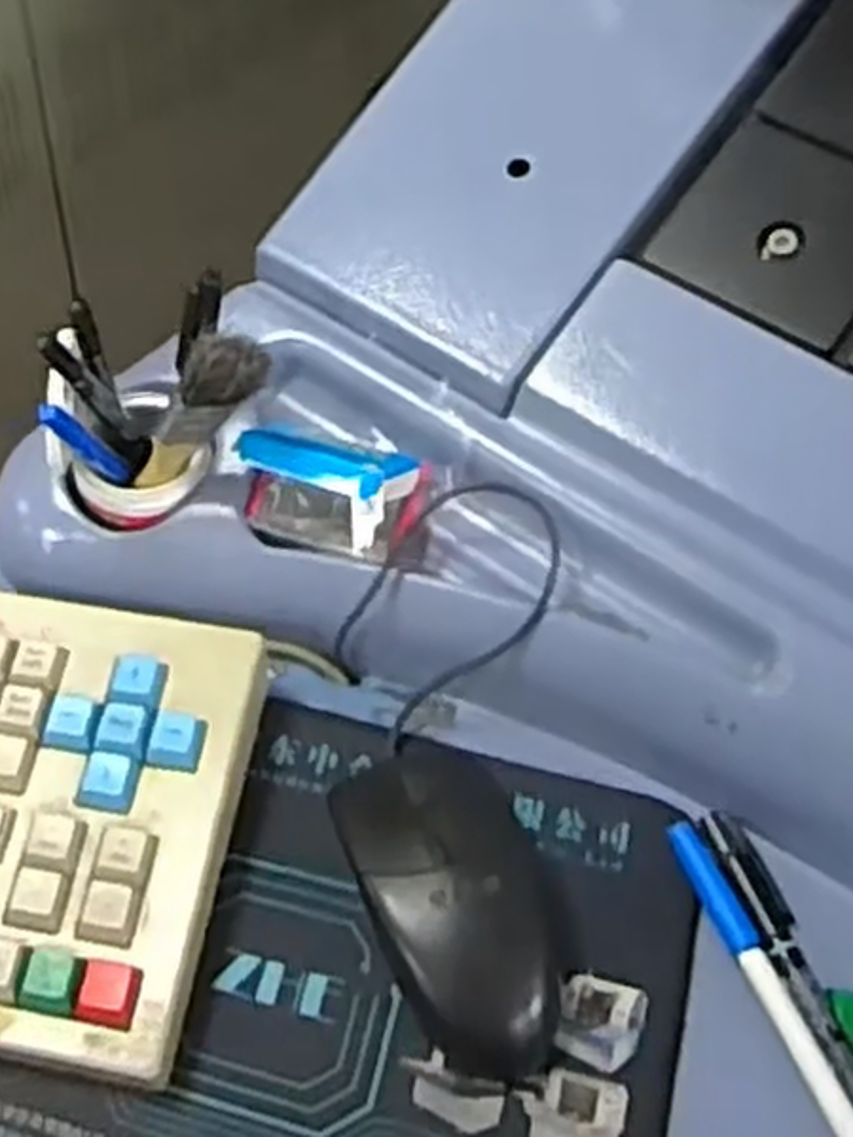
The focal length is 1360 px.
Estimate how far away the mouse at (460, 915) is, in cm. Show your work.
Edges: (395, 754), (525, 1079)
Actual size ≈ 11.7 cm
Apparent size = sqrt((525 - 395)^2 + (1079 - 754)^2) = 350 px
Distance from the camera = focal length * actual size / apparent size = 1360 * 11.7 / 350 = 45.5 cm
